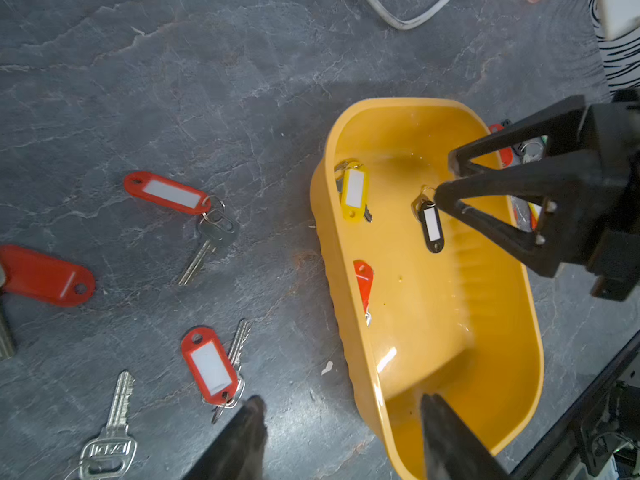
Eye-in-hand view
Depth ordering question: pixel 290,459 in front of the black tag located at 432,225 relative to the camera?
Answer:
yes
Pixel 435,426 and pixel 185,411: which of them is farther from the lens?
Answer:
pixel 185,411
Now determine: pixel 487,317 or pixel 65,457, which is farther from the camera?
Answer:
pixel 487,317
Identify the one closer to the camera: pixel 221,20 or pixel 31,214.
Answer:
pixel 31,214
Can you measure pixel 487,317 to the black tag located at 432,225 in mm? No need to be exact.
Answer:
98 mm
